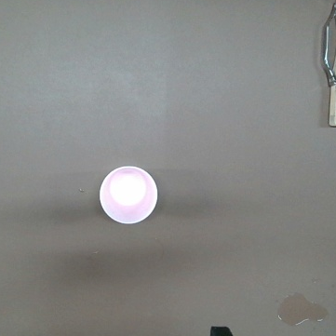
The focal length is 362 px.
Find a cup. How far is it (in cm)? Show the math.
Position in the image: (129, 194)
Edge pixels: (99, 194), (157, 194)
Span in pixels = 157 − 99 = 58 px
Actual span ≈ 8.4 cm
Depth = focal length × actual span ÷ span in pixels = 362 × 8.4 ÷ 58 = 52.4 cm
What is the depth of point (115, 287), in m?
0.582
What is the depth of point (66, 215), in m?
0.560
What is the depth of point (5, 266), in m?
0.571
